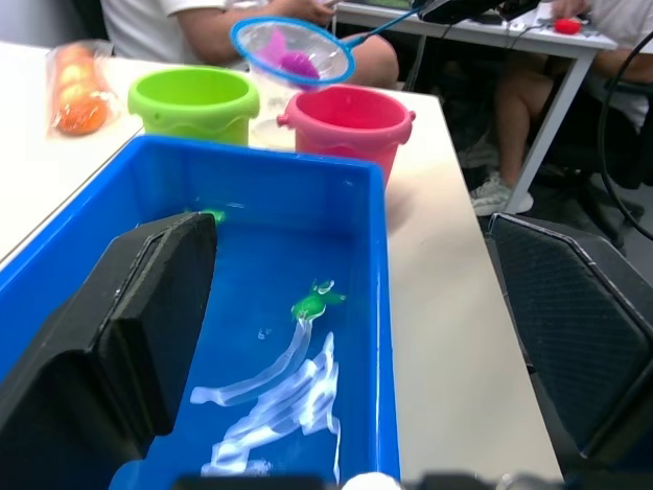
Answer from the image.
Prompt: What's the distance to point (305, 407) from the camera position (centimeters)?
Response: Point (305, 407) sits about 21.6 centimeters away.

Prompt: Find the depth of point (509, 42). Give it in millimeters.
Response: 1117 millimeters, roughly.

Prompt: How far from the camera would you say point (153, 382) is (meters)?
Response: Close to 0.063 meters.

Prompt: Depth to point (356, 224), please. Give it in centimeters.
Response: The depth is 32.2 centimeters.

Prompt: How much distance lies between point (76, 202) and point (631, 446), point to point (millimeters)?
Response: They're about 266 millimeters apart.

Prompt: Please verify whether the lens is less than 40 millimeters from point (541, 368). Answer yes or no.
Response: No

